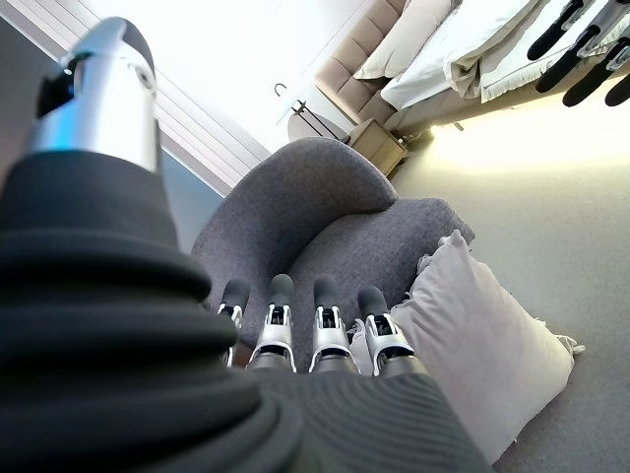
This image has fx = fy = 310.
which is nearer, the cushion at pixel (x=488, y=331) or the spot at pixel (x=517, y=20)
cushion at pixel (x=488, y=331)
